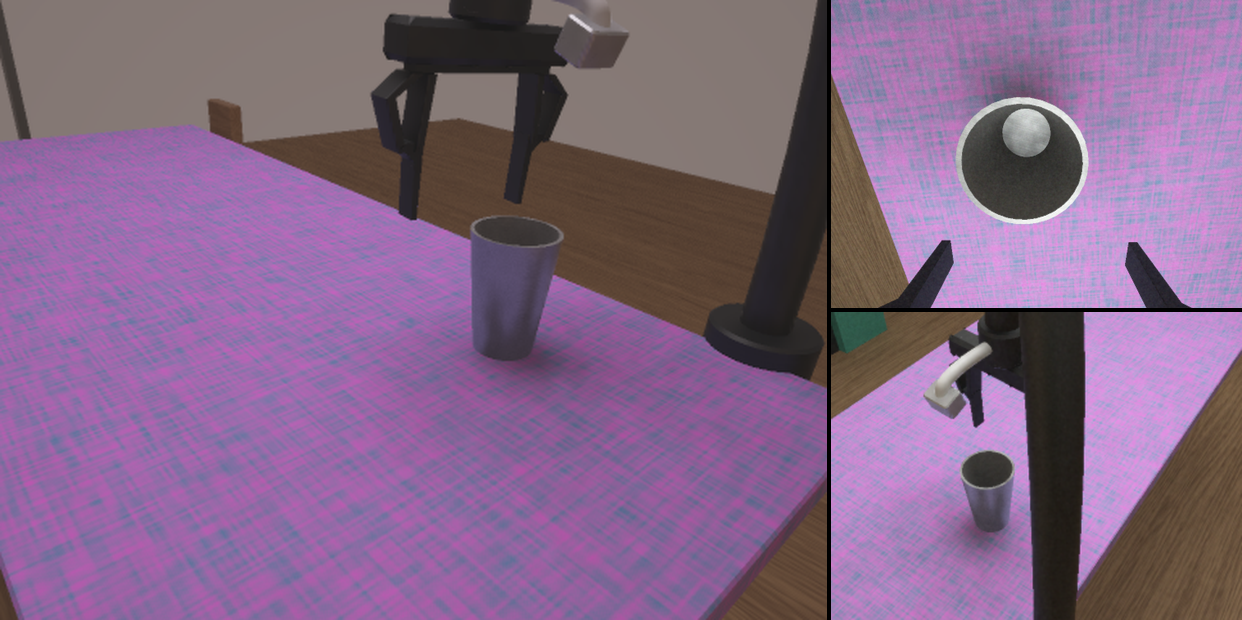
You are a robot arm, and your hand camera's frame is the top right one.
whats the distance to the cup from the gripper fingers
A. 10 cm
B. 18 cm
A. 10 cm
